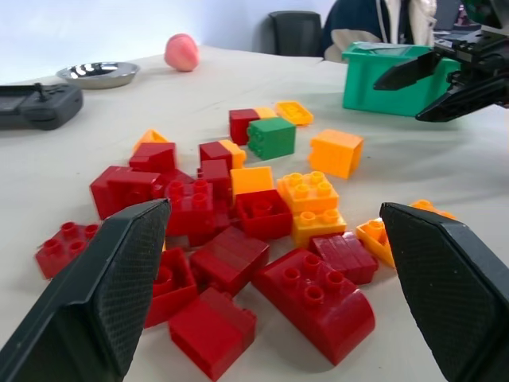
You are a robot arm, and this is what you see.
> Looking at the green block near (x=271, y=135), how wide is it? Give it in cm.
roughly 5.0 centimeters
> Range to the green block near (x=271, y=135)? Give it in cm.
roughly 32.0 centimeters
